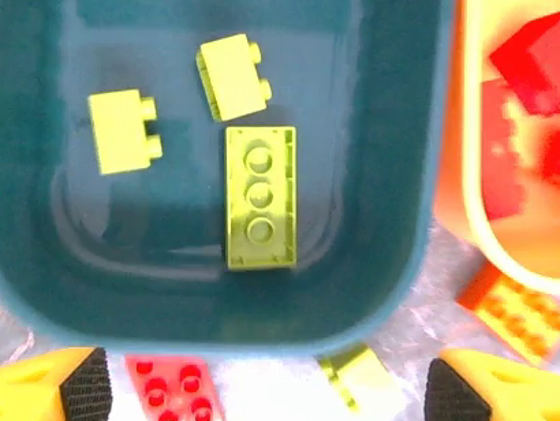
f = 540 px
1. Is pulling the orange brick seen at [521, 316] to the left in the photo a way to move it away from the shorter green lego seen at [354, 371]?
No.
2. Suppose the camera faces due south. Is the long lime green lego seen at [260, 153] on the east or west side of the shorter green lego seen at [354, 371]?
East.
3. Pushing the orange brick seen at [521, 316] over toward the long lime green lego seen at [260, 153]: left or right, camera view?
Left.
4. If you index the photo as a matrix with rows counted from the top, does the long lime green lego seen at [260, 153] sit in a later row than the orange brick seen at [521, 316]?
No.
